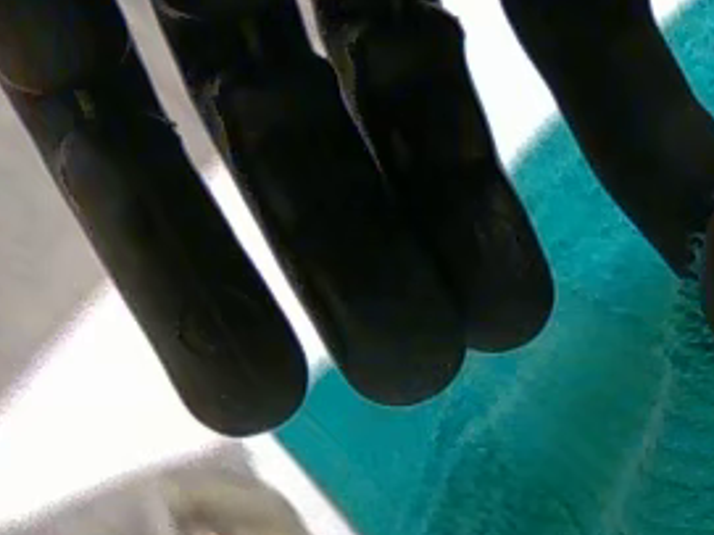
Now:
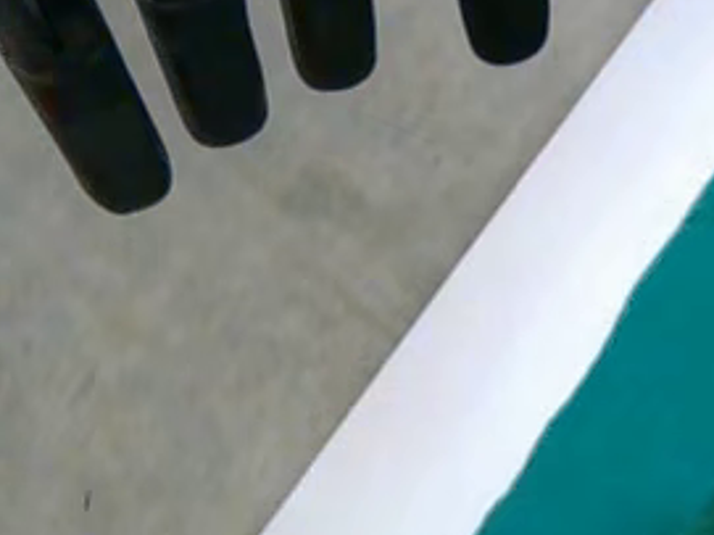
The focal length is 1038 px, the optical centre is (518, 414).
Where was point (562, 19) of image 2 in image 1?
out of view
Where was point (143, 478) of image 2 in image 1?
out of view
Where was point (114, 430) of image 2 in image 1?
out of view
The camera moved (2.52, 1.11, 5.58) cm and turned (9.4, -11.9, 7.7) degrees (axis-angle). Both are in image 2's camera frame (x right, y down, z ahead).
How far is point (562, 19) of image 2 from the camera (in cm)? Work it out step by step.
Same point in image 1: out of view, so can't triangulate
Depth ≈ 75.3 cm
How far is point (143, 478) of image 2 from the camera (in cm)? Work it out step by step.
Same point in image 1: out of view, so can't triangulate
Depth ≈ 63.8 cm
